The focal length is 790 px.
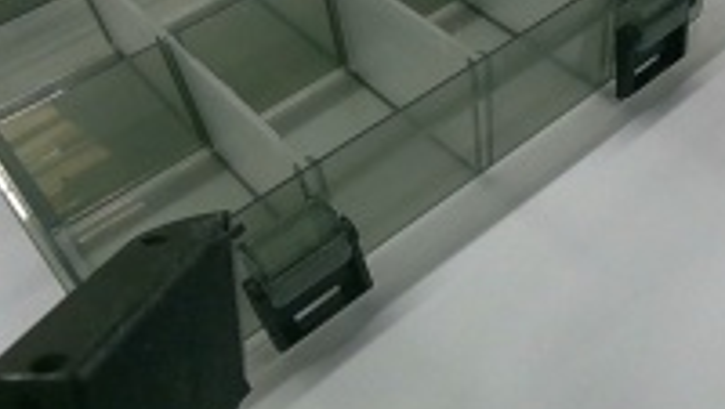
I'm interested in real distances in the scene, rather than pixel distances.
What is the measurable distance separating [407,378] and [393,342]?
0.033 ft

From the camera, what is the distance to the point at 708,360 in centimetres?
16.9

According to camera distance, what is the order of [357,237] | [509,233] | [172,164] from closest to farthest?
[357,237], [509,233], [172,164]

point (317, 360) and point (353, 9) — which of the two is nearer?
point (317, 360)

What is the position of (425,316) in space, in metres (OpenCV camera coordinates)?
(0.016, 0.027, 0.189)

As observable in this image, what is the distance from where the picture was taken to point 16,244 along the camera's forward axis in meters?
0.224

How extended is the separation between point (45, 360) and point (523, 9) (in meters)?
0.195

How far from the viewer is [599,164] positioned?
0.689ft

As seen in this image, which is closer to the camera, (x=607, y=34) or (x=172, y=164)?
(x=607, y=34)

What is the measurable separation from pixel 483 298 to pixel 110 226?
0.332 ft

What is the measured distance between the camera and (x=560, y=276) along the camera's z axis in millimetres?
190

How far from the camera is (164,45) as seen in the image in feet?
0.659

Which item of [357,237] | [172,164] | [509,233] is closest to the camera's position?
[357,237]

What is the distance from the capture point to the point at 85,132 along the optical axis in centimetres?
20.6

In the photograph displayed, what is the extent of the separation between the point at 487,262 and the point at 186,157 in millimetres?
92

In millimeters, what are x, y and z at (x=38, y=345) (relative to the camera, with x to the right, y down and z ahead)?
(-28, 12, 74)

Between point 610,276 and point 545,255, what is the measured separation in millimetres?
17

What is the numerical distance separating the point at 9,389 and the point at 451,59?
0.468ft

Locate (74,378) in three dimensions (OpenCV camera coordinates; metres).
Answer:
(-0.023, 0.014, 0.069)

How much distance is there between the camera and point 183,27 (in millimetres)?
206

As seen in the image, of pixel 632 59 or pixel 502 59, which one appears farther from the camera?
pixel 632 59

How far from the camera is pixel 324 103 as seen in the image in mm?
239

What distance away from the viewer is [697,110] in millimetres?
218
